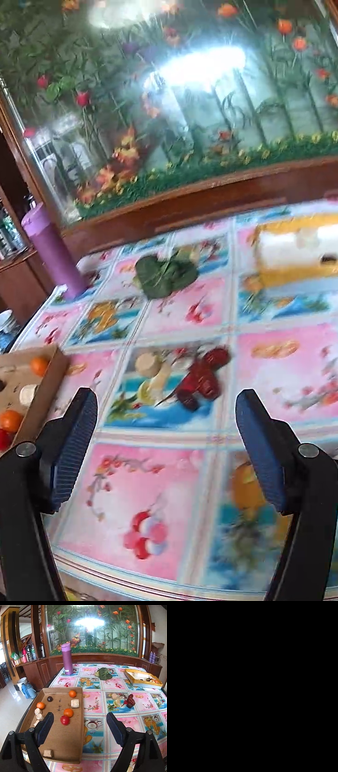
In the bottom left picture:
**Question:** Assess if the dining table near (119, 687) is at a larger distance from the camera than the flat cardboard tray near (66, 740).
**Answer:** Yes

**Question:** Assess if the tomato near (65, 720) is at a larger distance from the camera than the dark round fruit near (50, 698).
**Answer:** No

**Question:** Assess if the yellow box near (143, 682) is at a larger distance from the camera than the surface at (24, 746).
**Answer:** Yes

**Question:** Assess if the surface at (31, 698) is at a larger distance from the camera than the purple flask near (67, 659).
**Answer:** Yes

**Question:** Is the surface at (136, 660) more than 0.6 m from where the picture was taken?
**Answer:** Yes

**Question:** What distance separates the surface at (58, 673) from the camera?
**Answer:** 55.6 cm

